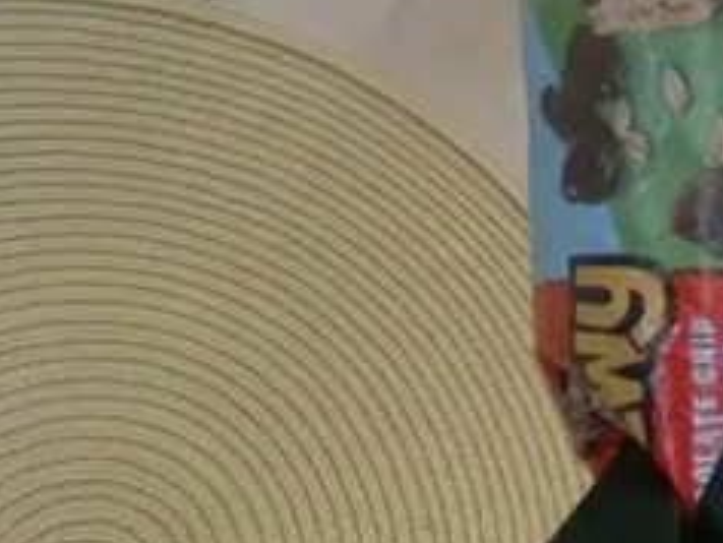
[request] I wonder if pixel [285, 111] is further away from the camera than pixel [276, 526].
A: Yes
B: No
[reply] A
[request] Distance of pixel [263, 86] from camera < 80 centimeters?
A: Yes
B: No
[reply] A
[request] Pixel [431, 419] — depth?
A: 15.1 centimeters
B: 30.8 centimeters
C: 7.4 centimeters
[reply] B
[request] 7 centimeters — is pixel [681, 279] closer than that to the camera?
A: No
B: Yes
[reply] A
